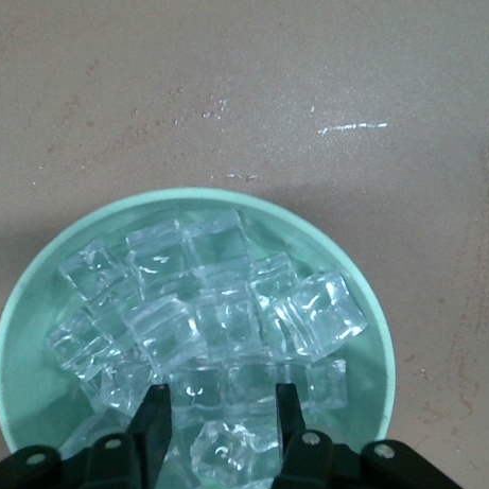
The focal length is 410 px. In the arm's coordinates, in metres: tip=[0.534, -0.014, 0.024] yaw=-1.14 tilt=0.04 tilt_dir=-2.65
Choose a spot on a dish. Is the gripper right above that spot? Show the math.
Dish: at (30, 308)
Spot straight below the gripper: (222, 405)
Error right in the picture ~ -0.062 m
Error up in the picture ~ 0.046 m
Picture right, in the arm's axes = (cos(yaw), sin(yaw)) = (cos(-1.14), sin(-1.14)) = (0.418, -0.909)
Picture up, in the arm's axes = (-sin(yaw), cos(yaw)) = (0.909, 0.418)
Move = error right * picture right + error up * picture up = -0.062 * (0.418, -0.909) + 0.046 * (0.909, 0.418) = (0.016, 0.076) m
Target = tip + move = (0.534, -0.014) + (0.016, 0.076) = (0.550, 0.062) m
Length of the move = sqrt(0.016**2 + 0.076**2) = 0.078 m
Lined up (within 0.02 m)? 0.078 >= 0.02, so no
